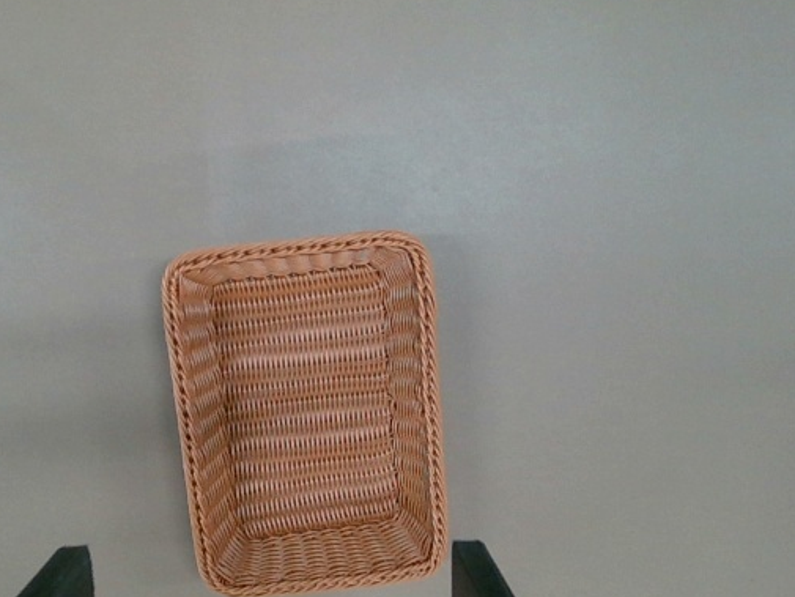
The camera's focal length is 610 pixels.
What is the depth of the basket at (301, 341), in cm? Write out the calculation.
True size ≈ 33.9 cm
Edges: (292, 242), (329, 588)
Size in pixels = √((329 − 292)² + (588 − 242)²) = 348 px
Depth = focal length × true size ÷ size in pixels = 610 × 33.9 ÷ 348 = 59.4 cm
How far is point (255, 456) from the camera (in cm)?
63.6
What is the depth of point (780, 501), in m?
0.65
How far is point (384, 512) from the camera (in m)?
0.65
